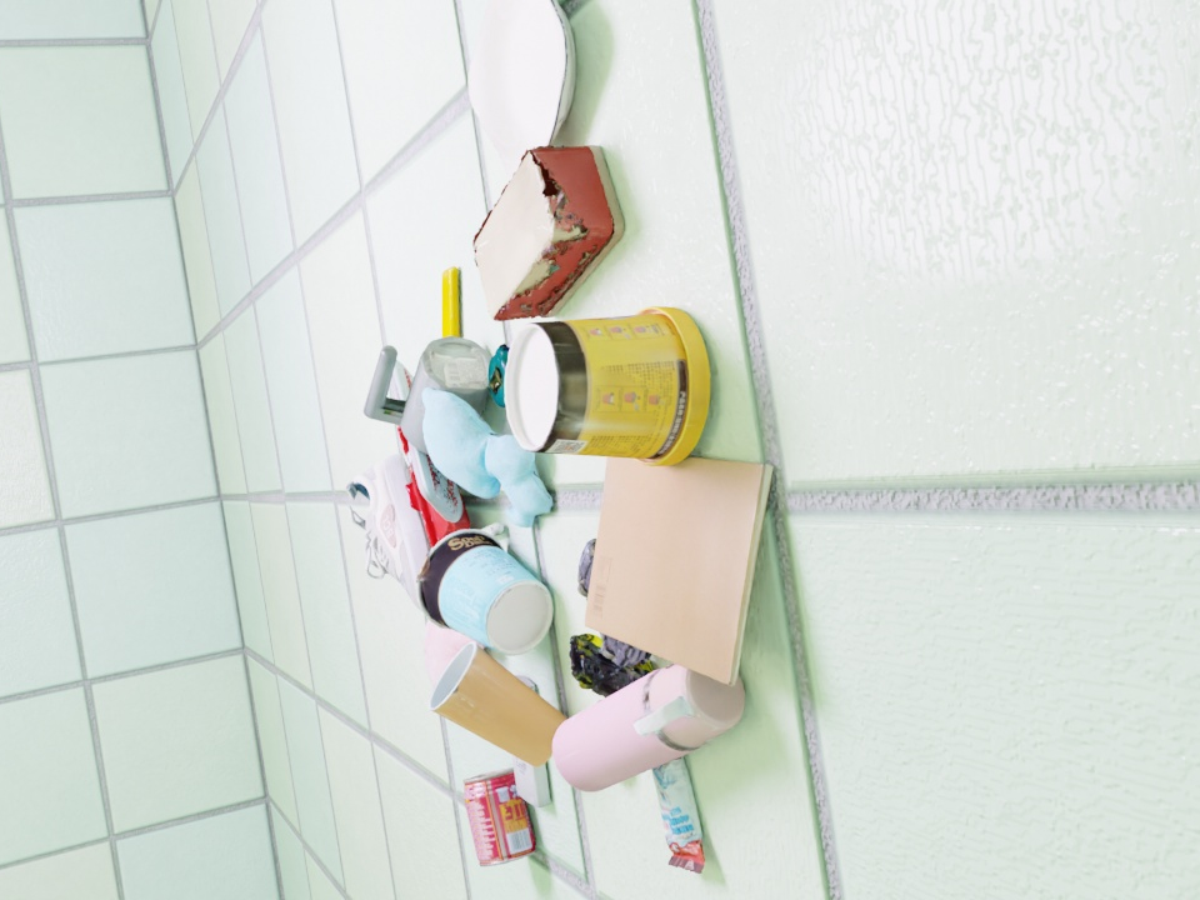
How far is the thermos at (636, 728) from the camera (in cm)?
88.8
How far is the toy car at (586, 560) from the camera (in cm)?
96.2
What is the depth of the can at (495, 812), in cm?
126.6
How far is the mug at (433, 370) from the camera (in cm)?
119.3
